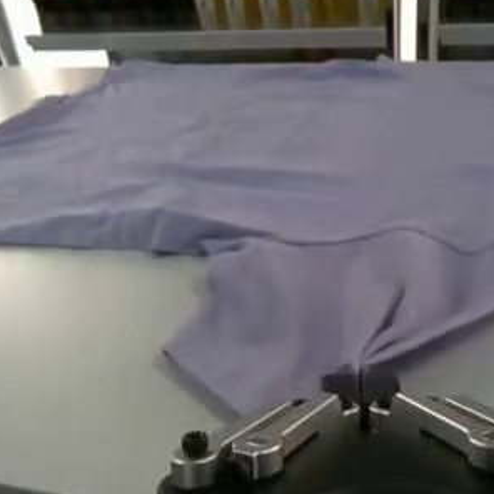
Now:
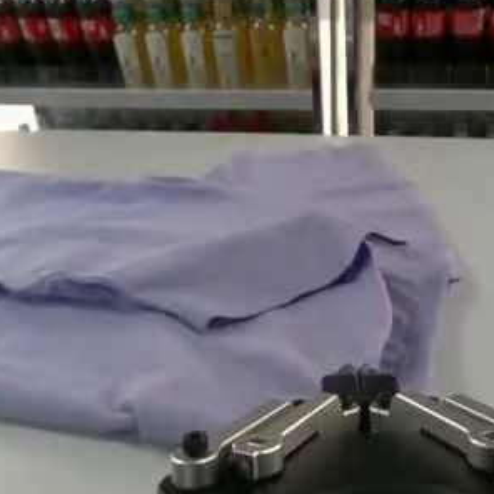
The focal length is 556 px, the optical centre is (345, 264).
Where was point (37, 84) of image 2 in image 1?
[119, 29]
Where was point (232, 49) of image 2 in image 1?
out of view
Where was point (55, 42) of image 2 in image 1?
out of view
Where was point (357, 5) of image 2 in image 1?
out of view
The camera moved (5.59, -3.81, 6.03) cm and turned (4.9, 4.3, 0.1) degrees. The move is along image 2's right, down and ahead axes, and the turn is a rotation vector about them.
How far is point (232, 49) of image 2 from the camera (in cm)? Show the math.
Same point in image 1: out of view, so can't triangulate
Depth ≈ 110.2 cm
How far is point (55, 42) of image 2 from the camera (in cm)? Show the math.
Same point in image 1: out of view, so can't triangulate
Depth ≈ 116.7 cm
